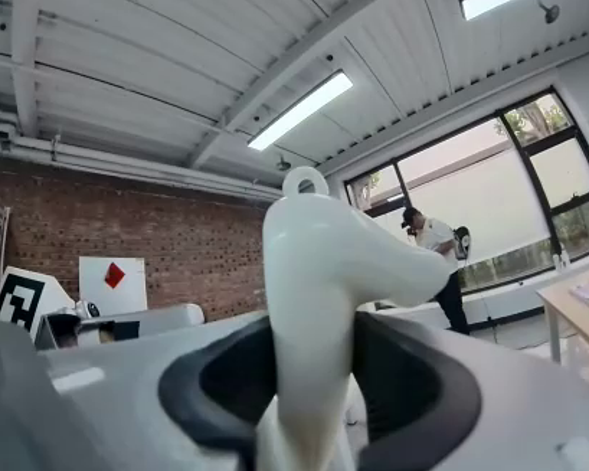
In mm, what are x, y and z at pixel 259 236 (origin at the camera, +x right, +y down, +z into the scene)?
(-533, 26, 3359)

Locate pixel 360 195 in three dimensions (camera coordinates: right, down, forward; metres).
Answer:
(1.068, -0.643, 3.339)

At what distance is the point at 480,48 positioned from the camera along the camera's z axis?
120.7cm

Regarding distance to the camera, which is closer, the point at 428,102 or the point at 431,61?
the point at 431,61

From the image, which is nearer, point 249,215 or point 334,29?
point 334,29

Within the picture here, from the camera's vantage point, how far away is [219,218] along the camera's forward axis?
2941 mm

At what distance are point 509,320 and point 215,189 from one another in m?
3.968

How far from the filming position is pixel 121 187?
207.6 cm

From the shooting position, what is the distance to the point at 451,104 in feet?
6.412

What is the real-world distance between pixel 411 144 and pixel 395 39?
1.584 m

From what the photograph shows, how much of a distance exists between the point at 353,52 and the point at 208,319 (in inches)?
123.41

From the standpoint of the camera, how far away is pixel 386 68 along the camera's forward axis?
157.9cm

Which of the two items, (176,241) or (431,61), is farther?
(176,241)

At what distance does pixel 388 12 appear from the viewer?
101.4cm

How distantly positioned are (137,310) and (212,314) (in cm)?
109.8

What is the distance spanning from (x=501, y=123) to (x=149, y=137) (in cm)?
432.4

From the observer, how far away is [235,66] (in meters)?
1.451

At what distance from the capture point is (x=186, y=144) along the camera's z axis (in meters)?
2.341

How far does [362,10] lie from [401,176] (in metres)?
2.308

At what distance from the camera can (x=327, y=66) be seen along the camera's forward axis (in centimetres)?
155.1

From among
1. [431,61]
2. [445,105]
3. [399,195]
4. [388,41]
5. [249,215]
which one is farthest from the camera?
[249,215]

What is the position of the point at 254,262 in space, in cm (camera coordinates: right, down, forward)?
(-58.3, 39.9, 316.4)

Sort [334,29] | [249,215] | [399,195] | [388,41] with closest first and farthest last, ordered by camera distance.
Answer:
[334,29], [388,41], [399,195], [249,215]
